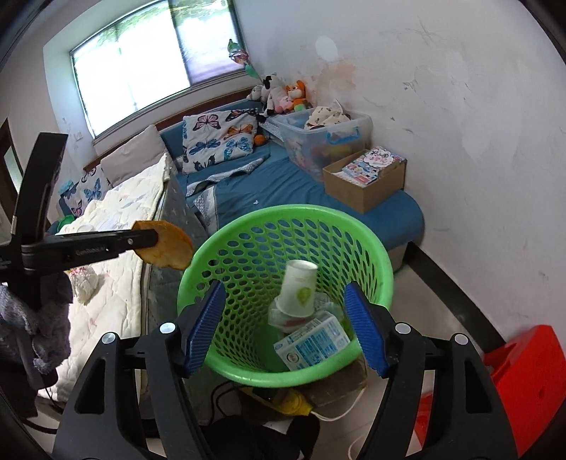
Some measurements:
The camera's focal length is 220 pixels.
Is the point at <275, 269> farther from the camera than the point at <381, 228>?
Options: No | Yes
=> No
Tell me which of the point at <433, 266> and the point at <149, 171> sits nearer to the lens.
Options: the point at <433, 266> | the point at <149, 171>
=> the point at <149, 171>
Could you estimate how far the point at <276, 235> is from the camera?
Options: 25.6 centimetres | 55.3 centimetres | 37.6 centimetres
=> 37.6 centimetres
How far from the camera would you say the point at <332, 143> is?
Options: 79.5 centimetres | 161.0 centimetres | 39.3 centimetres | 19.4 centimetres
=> 79.5 centimetres
